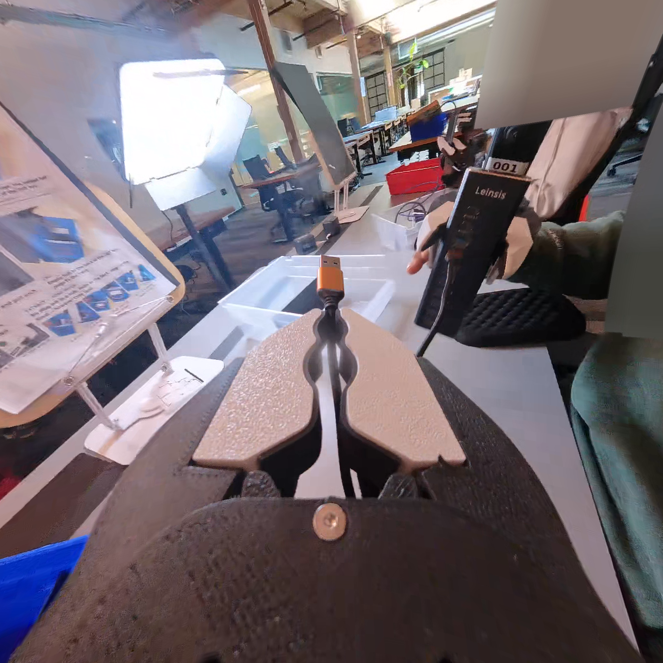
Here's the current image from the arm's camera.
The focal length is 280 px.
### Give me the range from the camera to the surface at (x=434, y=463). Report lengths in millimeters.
64 mm

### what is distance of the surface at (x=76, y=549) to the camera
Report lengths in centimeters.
24.0 cm

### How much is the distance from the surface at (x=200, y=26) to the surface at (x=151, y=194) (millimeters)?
6605 mm

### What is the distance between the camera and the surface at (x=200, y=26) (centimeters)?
474.5 cm

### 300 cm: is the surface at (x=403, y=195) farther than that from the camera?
no

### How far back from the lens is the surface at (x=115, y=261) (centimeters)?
44.6 cm

